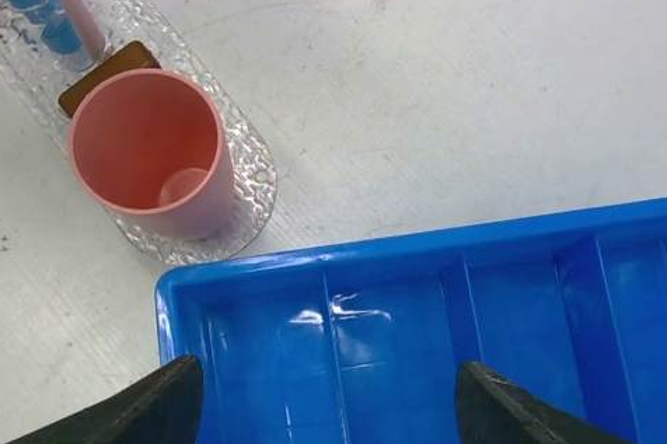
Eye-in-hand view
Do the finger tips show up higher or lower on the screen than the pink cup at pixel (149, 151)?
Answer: Lower
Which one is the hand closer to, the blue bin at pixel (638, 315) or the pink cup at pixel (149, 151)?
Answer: The pink cup
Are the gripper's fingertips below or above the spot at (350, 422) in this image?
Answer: Above
